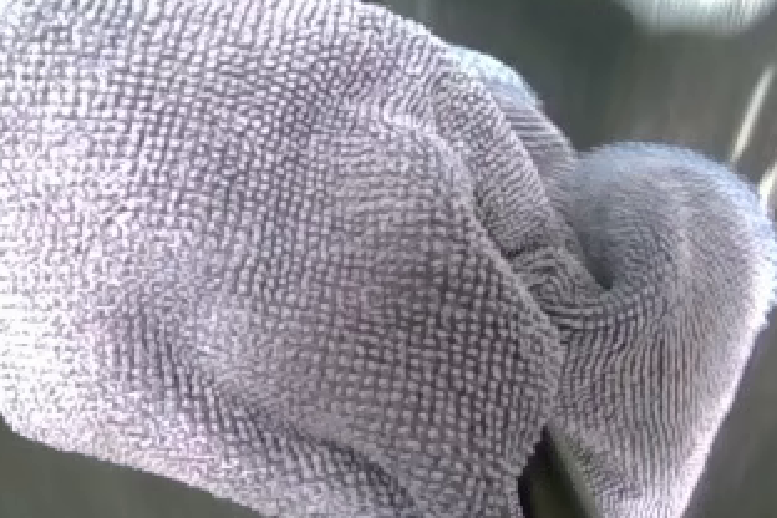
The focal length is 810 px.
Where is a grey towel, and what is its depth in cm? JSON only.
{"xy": [300, 260], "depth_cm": 7.9}
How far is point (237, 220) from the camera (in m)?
0.078
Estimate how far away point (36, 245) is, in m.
0.078
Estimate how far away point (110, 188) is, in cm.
7.6
